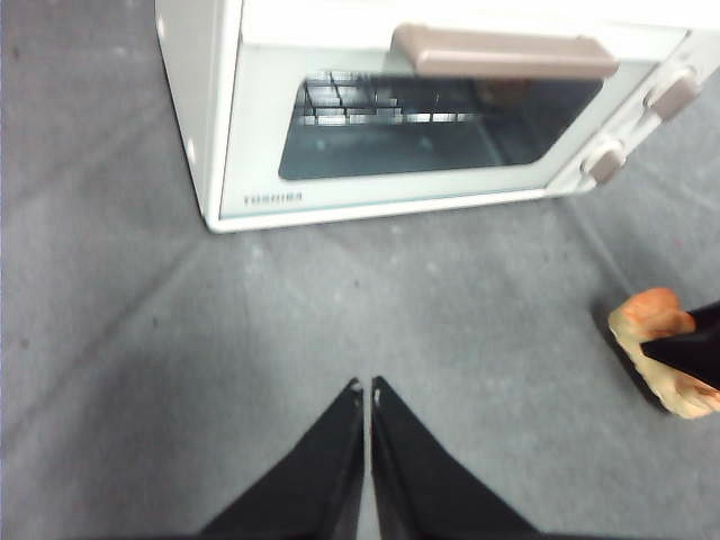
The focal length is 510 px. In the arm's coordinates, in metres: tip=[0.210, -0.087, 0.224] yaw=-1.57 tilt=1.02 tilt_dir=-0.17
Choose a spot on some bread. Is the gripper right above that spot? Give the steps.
Bread: pixel (647, 314)
Going straight down, the gripper lands at: (271, 523)
Error right in the picture ≈ 0.271 m
Error up in the picture ≈ 0.155 m
Picture right, in the arm's axes = (cos(yaw), sin(yaw)) = (cos(-1.57), sin(-1.57)) = (0.001, -1.000)
Picture up, in the arm's axes = (-sin(yaw), cos(yaw)) = (1.000, 0.001)
Move = error right * picture right + error up * picture up = 0.271 * (0.001, -1.000) + 0.155 * (1.000, 0.001) = (0.155, -0.271) m
New position = tip + move = (0.210, -0.087) + (0.155, -0.271) = (0.365, -0.358) m
Length of the move = sqrt(0.155^2 + (-0.271)^2) = 0.312 m
Lined up (within 0.02 m)? 0.312 >= 0.02, so no
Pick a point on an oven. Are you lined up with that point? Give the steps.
Oven: pixel (258, 135)
Going straight down, the gripper lands at: (271, 523)
Error right in the picture ≈ -0.042 m
Error up in the picture ≈ 0.172 m
Picture right, in the arm's axes = (cos(yaw), sin(yaw)) = (cos(-1.57), sin(-1.57)) = (0.001, -1.000)
Picture up, in the arm's axes = (-sin(yaw), cos(yaw)) = (1.000, 0.001)
Move = error right * picture right + error up * picture up = -0.042 * (0.001, -1.000) + 0.172 * (1.000, 0.001) = (0.172, 0.042) m
New position = tip + move = (0.210, -0.087) + (0.172, 0.042) = (0.382, -0.045) m
Length of the move = sqrt(0.172^2 + 0.042^2) = 0.177 m
Lined up (within 0.02 m)? 0.177 >= 0.02, so no
